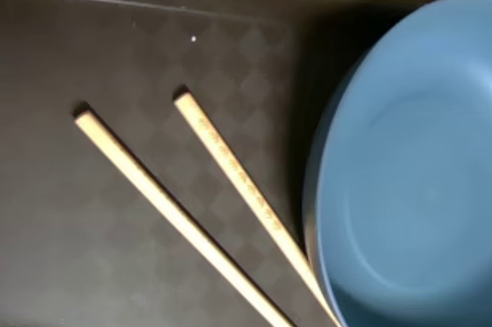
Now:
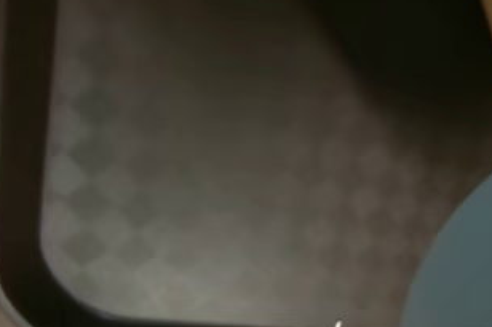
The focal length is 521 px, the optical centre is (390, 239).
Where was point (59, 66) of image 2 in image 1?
out of view
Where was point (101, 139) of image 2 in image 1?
out of view
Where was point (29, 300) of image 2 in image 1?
out of view
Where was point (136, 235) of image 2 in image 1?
out of view
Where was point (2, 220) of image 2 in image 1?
out of view
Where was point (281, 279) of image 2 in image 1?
out of view
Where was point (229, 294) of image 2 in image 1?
out of view
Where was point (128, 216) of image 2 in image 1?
out of view
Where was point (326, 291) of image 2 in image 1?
out of view
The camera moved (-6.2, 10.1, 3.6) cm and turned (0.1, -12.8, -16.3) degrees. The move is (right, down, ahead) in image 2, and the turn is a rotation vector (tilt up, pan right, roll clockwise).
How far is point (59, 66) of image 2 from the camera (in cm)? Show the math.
In image 1: out of view, so can't triangulate
Depth by eye: about 17.5 cm
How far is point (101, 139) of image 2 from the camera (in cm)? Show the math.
In image 1: out of view, so can't triangulate
Depth by eye: about 18.5 cm
